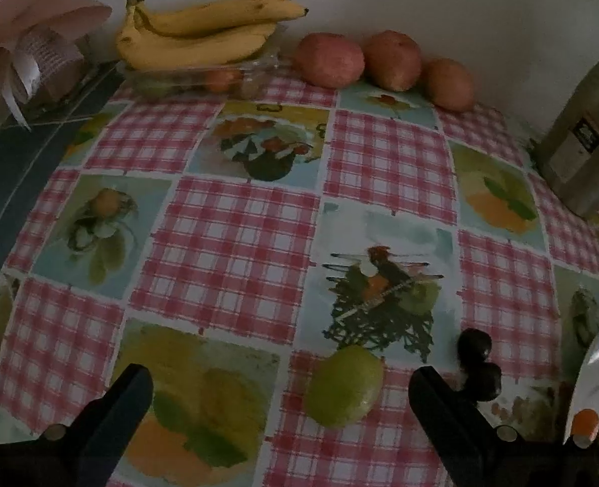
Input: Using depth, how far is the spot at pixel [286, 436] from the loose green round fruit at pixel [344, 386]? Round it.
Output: 0.06 meters
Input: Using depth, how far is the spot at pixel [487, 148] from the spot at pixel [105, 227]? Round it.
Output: 0.41 meters
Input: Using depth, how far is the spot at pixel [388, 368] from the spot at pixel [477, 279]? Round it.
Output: 0.11 meters
